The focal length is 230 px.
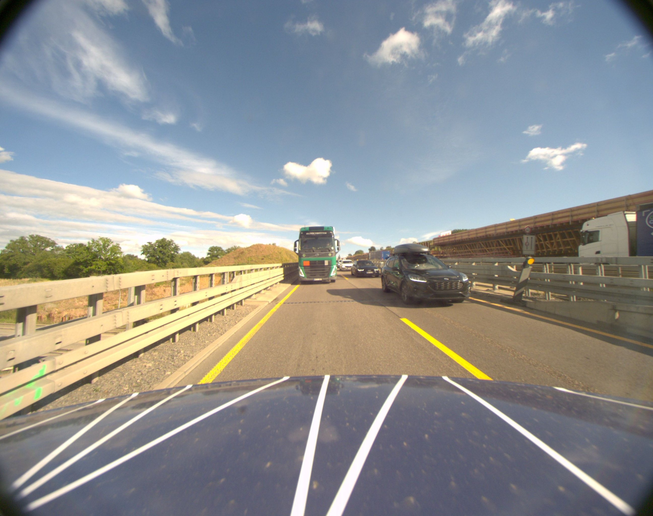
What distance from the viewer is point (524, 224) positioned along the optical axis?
2565 cm

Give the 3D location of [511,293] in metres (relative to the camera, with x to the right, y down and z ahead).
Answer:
(7.11, 1.26, 8.88)

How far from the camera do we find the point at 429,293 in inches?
265

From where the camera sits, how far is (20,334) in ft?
6.86

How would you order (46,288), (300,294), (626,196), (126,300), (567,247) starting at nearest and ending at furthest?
(126,300), (300,294), (626,196), (567,247), (46,288)

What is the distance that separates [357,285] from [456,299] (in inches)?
313

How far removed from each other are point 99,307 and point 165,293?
53.2 inches

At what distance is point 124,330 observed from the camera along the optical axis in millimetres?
2908

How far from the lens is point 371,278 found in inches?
750

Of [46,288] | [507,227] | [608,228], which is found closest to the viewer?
[608,228]

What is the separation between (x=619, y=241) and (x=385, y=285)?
15.0 m

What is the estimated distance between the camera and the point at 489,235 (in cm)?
3092

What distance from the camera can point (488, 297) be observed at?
8.56 metres

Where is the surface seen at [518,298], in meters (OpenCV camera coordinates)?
(5.59, 1.10, 6.72)

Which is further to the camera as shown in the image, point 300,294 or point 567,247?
point 567,247

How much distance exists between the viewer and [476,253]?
1469 inches

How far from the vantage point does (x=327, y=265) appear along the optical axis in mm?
14579

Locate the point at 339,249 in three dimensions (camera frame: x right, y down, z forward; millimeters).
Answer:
(770, -715, 15193)

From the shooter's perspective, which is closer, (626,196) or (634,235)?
(634,235)

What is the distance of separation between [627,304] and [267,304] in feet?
30.5

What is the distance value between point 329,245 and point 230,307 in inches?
401

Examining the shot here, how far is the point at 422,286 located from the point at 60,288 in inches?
3518

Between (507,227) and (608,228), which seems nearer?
(608,228)
